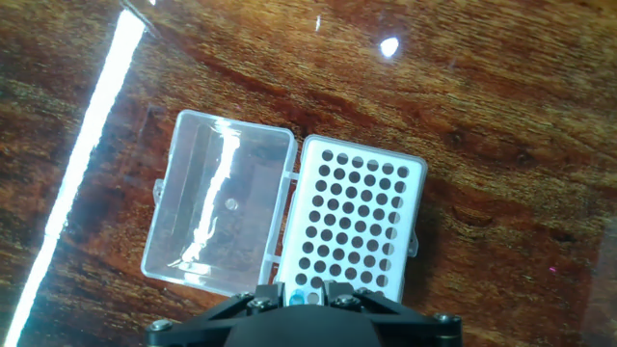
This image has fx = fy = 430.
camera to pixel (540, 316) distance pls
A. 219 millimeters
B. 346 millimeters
B.
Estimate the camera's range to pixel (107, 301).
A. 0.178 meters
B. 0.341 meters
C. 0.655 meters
B.
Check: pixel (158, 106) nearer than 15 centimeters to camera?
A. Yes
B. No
B.
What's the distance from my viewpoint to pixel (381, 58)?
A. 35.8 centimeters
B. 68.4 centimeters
A.
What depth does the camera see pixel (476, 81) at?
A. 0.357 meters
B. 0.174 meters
A.
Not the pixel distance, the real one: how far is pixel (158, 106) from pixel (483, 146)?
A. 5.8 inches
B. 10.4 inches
B.
